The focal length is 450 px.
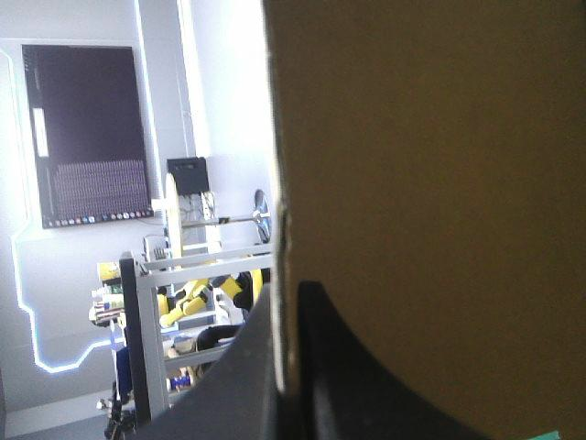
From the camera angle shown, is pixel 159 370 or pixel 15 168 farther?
pixel 15 168

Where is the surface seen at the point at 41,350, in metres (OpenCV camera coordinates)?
(-2.642, 1.636, 4.883)

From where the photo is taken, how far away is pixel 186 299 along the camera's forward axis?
3588mm

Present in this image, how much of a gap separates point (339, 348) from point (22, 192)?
534.0 cm

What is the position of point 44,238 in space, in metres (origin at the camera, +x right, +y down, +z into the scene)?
(-2.568, 0.434, 4.794)

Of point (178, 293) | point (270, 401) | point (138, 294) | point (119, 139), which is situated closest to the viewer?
point (270, 401)

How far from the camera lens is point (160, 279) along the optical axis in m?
1.771

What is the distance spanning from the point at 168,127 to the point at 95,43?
3.689 feet

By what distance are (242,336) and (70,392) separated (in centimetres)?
588.7

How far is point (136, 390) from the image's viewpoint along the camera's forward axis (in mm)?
1673

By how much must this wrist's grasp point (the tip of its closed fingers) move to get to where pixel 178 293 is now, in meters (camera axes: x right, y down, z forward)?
(-0.916, 0.761, 3.613)

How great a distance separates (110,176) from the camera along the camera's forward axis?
195.54 inches

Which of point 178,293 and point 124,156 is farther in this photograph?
point 124,156

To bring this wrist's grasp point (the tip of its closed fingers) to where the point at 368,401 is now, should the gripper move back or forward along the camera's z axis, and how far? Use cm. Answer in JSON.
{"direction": "back", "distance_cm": 5.3}

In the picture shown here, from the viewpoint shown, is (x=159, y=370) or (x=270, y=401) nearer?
(x=270, y=401)

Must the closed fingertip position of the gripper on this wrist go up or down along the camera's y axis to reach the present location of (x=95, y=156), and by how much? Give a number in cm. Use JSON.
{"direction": "up", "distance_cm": 47.4}

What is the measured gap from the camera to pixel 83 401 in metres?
5.112

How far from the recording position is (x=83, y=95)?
15.728 feet

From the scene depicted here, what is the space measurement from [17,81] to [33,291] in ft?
7.062

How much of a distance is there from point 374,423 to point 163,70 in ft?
18.089

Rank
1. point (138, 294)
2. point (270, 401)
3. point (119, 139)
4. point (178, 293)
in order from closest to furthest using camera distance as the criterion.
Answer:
point (270, 401) < point (138, 294) < point (178, 293) < point (119, 139)

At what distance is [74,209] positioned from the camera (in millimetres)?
4866

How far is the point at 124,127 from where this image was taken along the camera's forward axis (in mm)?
4975

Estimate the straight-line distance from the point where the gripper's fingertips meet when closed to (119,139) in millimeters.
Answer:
5233

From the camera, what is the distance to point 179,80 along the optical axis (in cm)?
525.1

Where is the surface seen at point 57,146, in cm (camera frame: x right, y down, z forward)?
(-241.1, -53.3, 474.7)

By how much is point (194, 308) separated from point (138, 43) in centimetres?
304.9
